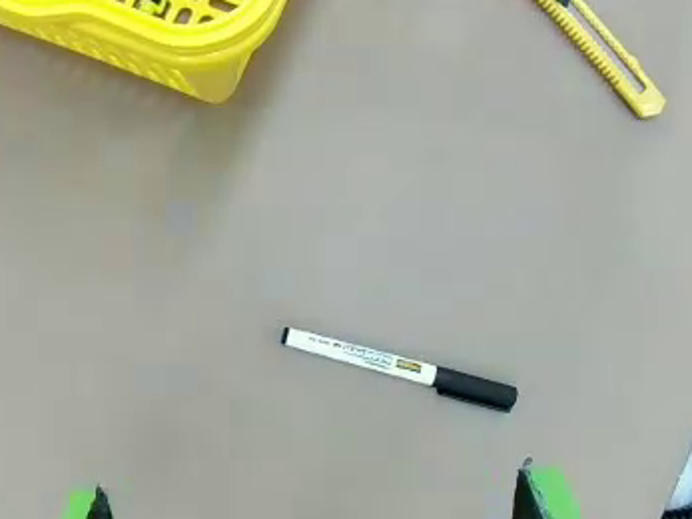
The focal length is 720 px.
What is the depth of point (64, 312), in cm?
39.7
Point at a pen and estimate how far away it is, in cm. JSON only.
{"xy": [459, 386], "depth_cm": 39.3}
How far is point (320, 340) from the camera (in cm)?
39.5
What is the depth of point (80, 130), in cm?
40.3
